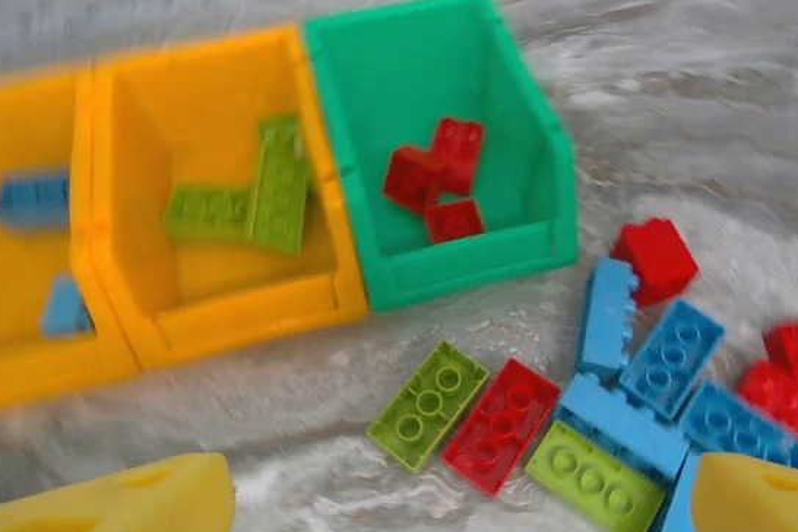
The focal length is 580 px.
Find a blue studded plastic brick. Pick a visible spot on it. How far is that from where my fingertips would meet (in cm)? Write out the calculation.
Where the fingertips would meet: at (461, 485), depth ~ 9.3 cm
Blue studded plastic brick: at (661, 374), depth ~ 30.3 cm
Forward = object depth - fingertip depth = 30.3 - 9.3 = 21.0 cm
Right of the fingertips ~ 10.9 cm
Down from the fingertips ~ 2.1 cm
Distance = sqrt(forward**2 + right**2 + down**2) = sqrt(21.0**2 + 10.9**2 + 2.1**2) = 23.8 cm
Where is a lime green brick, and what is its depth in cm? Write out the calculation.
Location: (616, 496)
Edges: (579, 510), (614, 458)
Size in the image = sqrt((614 - 579)**2 + (510 - 458)**2) = 63 px
Physical size ~ 3.2 cm
Depth = focal length * physical size / size in the image = 580 * 3.2 / 63 = 29.5 cm
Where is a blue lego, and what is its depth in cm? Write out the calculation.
Location: (599, 414)
Edges: (564, 390), (682, 464)
Size in the image = sqrt((682 - 564)**2 + (464 - 390)**2) = 139 px
Physical size ~ 6.4 cm
Depth = focal length * physical size / size in the image = 580 * 6.4 / 139 = 26.7 cm
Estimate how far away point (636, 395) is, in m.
0.29
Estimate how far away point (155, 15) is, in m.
0.47
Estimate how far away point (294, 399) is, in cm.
31.7
